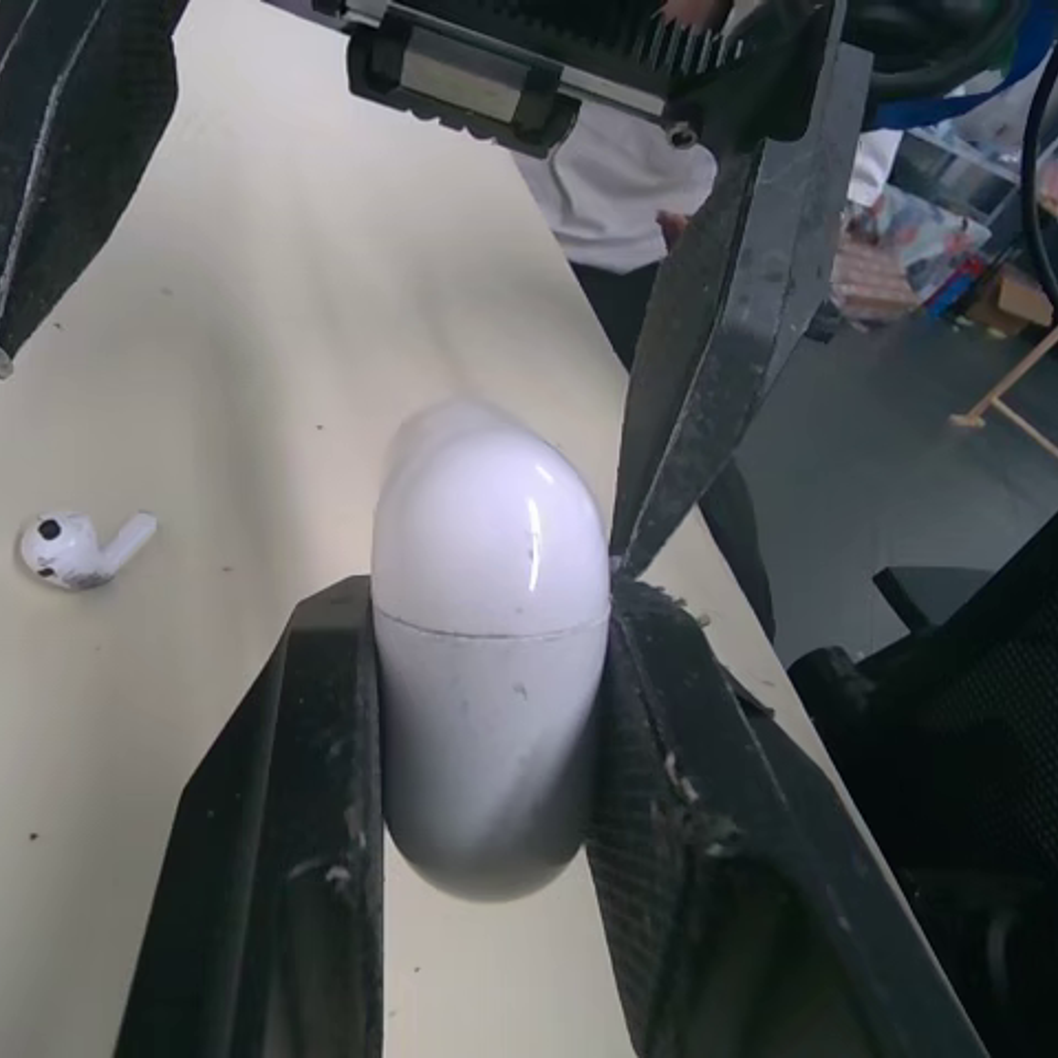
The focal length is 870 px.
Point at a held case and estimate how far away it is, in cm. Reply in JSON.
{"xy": [488, 664], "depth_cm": 6.8}
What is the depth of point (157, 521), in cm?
20.2
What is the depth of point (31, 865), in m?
0.138
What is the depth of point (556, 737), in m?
0.070
